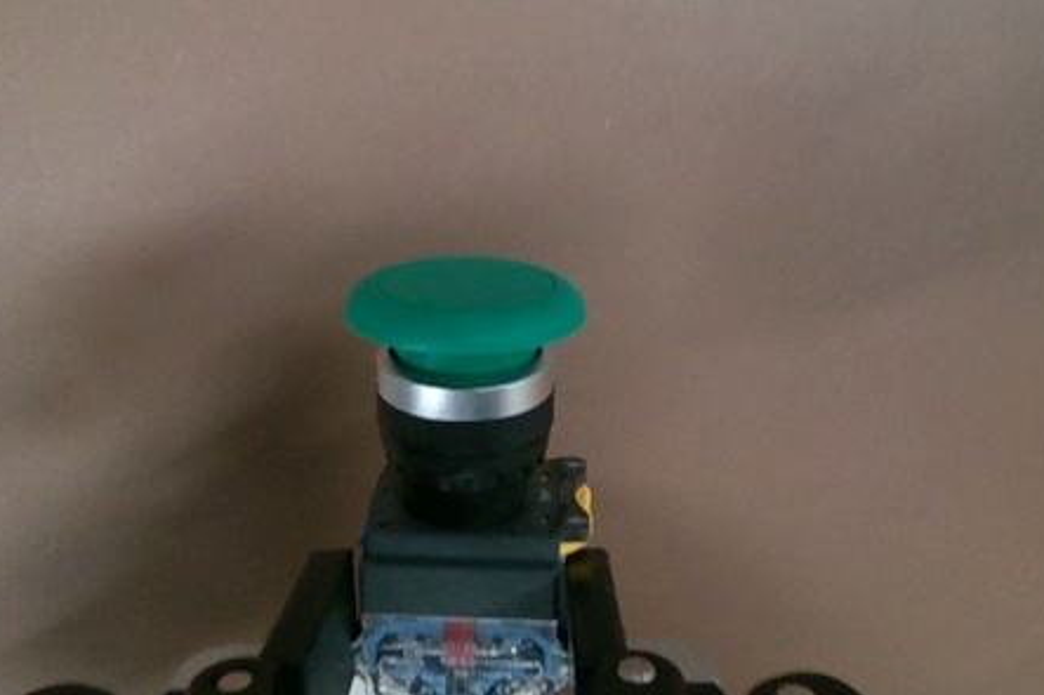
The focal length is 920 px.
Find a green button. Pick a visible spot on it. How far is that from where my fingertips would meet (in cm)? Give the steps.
Where the fingertips would meet: at (456, 597), depth ≈ 16.4 cm
Green button: at (460, 319), depth ≈ 13.7 cm
Ahead = object depth - fingertip depth = 13.7 - 16.4 = -2.7 cm
Right of the fingertips ≈ 0.2 cm
Down from the fingertips ≈ -5.2 cm
Total distance = sqrt(ahead^2 + right^2 + down^2) = sqrt((-2.7)^2 + 0.2^2 + (-5.2)^2) = 5.9 cm
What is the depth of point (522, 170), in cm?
30.0
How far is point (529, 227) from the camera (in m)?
0.304
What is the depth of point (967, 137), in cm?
29.3
